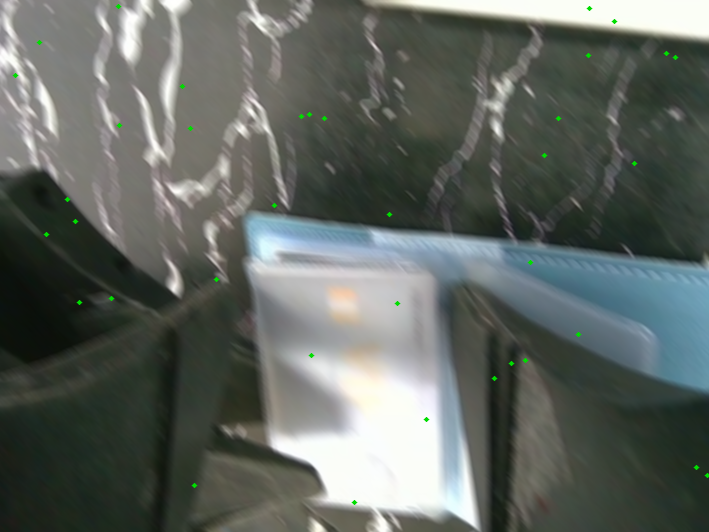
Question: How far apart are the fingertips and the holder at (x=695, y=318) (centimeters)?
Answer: I'd put it at 9.0 centimetres.

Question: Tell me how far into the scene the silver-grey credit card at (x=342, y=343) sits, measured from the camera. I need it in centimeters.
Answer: 14.5 centimetres, roughly.

